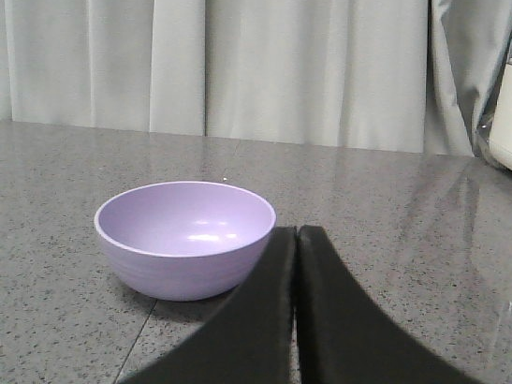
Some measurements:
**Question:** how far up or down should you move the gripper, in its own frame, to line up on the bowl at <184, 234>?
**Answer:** 15.0cm down

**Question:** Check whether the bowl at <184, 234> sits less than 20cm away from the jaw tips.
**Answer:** nope

